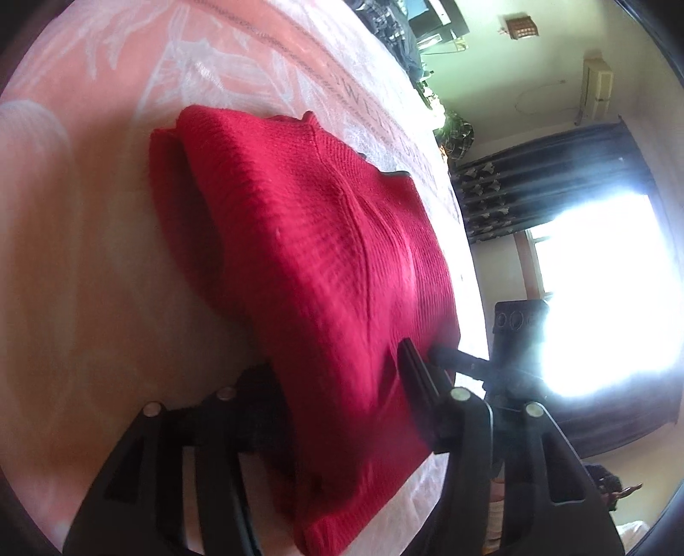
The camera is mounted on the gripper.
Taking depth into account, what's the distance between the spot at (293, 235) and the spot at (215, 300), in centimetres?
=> 3.9 centimetres
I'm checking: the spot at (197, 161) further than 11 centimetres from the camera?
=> No
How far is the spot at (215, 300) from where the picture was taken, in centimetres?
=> 8.9 centimetres
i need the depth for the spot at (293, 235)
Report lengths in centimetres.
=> 8.0 centimetres
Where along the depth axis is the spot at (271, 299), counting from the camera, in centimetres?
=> 7.3 centimetres
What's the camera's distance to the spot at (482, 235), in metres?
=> 2.225 metres
